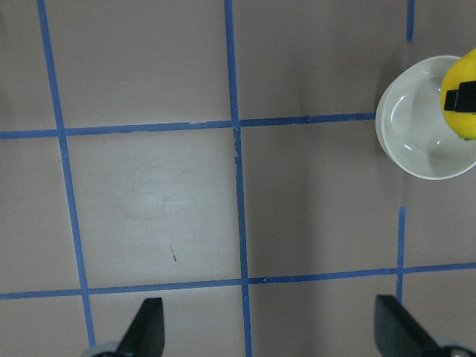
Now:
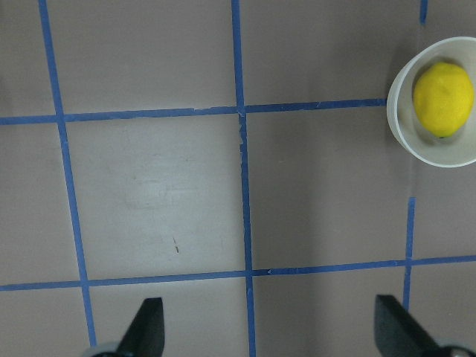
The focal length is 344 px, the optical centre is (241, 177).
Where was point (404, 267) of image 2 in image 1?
[396, 275]
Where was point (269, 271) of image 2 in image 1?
[264, 279]
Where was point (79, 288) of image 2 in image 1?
[80, 297]
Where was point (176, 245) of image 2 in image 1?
[174, 254]
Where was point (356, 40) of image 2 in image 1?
[346, 57]
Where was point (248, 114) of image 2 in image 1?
[242, 128]
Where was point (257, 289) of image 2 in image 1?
[253, 297]
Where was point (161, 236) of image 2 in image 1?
[158, 245]
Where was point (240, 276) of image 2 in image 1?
[236, 284]
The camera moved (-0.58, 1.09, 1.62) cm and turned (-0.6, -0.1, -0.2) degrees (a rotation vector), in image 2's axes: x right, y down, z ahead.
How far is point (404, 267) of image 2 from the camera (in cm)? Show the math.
Same point in image 1: (396, 275)
Lens distortion: small
Without the rotation = (396, 275) rotated by (0.6, 0.1, 0.2) degrees = (396, 272)
Disparity in x = 396 - 404 = -8 px, too small to triangulate
Depth ≈ 51.9 cm
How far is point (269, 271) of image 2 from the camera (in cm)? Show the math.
Same point in image 1: (264, 279)
Lens distortion: small
Without the rotation = (264, 279) rotated by (0.6, 0.1, 0.2) degrees = (264, 275)
Disparity in x = 264 - 269 = -5 px, too small to triangulate
Depth ≈ 51.2 cm
